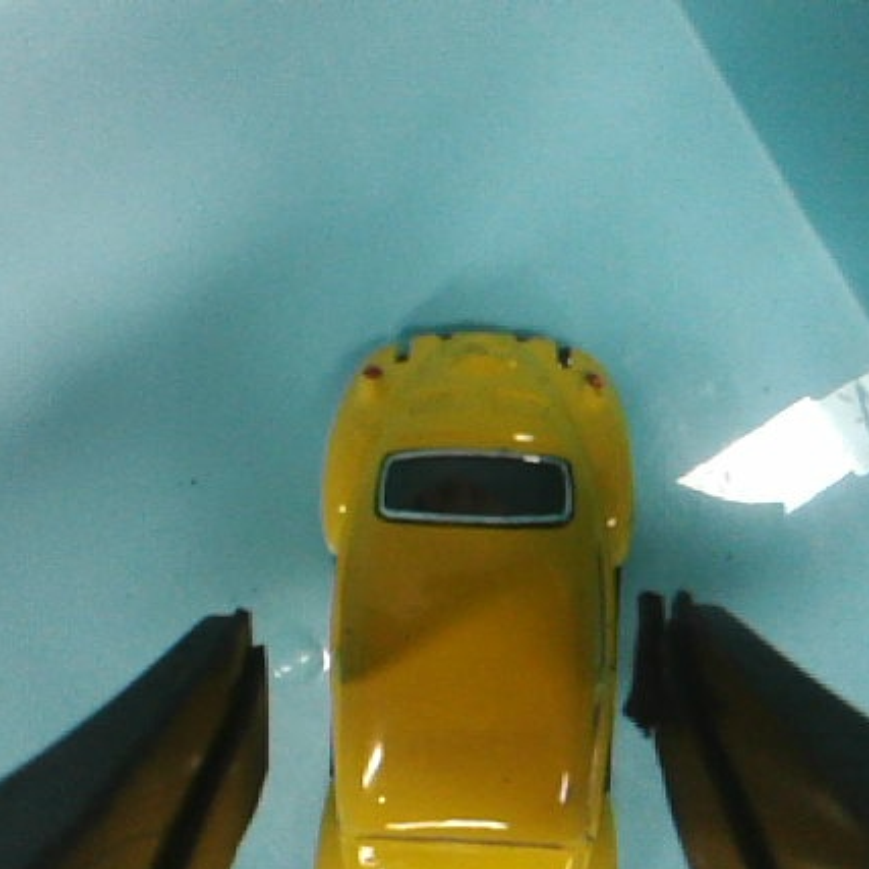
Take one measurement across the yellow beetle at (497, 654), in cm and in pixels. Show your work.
Real size: about 3.8 cm
Opposite edges: (333, 652), (616, 657)
Size in the image = sqrt((616 - 333)^2 + (657 - 652)^2) = 283 px
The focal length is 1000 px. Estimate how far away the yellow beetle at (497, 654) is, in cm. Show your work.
Depth = focal length * real size / size in the image = 1000 * 3.8 / 283 = 13.4 cm
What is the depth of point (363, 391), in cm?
15.2
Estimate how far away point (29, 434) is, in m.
0.172
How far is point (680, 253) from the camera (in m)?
0.162
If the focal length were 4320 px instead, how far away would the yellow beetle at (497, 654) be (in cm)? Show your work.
Depth = focal length * real size / size in the image = 4320 * 3.8 / 283 = 58.0 cm
